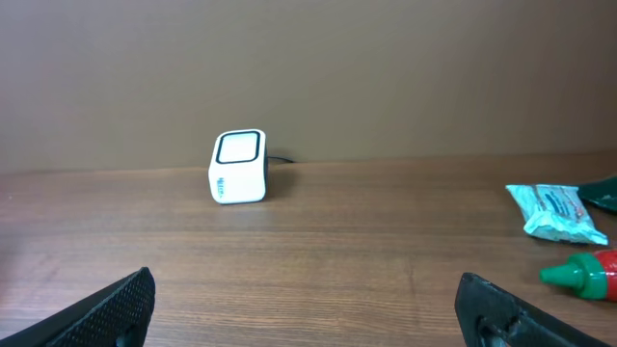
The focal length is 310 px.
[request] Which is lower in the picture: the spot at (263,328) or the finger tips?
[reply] The spot at (263,328) is lower in the picture.
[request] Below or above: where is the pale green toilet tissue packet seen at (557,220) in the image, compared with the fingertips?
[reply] The pale green toilet tissue packet seen at (557,220) appears above the fingertips in the image.
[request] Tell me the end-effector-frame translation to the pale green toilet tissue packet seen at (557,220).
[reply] It's 29.1 cm right, 12.8 cm down and 23.4 cm forward.
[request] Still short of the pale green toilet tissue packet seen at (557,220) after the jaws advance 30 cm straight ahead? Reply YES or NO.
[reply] NO.
